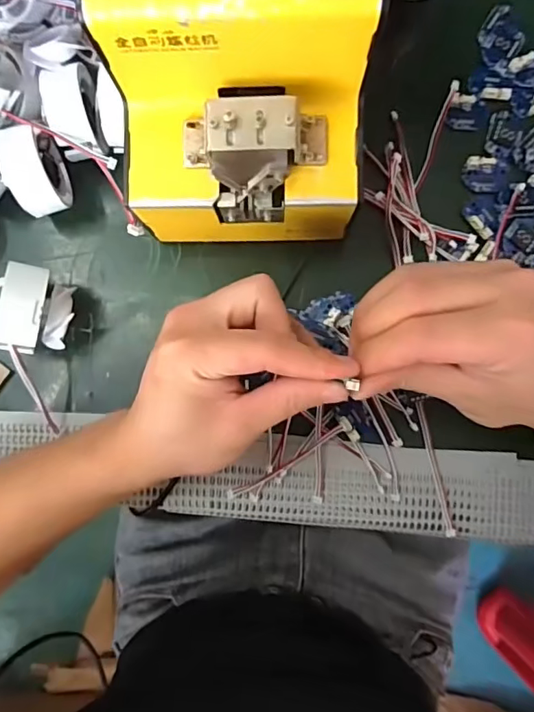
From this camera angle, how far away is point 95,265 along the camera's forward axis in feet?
1.134

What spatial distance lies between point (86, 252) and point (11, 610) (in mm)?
1041

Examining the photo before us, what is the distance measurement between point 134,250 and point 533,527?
31.8 centimetres

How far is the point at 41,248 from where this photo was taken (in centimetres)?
35.0

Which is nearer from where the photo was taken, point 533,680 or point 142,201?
point 142,201

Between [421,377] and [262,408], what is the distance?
0.076m

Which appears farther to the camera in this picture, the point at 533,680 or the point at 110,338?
the point at 533,680

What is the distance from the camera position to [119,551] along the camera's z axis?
0.533 metres

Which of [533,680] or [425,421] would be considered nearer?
[425,421]

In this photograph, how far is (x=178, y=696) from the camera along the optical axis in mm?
427

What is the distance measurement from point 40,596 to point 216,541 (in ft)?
2.674

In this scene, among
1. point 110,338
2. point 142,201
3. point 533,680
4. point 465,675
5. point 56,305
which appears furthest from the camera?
point 465,675

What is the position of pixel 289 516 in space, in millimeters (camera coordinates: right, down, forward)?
(15, 104, 333)

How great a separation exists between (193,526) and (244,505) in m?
0.171

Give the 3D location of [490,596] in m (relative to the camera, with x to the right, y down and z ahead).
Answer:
(0.449, 0.484, 1.036)

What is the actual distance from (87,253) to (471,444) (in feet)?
0.938

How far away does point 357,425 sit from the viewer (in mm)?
330

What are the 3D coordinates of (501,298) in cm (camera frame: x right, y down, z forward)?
(9.6, -2.3, 21.1)

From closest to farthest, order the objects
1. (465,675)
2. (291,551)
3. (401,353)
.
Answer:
(401,353) < (291,551) < (465,675)

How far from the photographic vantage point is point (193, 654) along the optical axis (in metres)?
0.445

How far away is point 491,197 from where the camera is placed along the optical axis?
1.118 ft

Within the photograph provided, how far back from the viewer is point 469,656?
1069 mm

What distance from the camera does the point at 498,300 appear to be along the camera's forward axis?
0.210 m
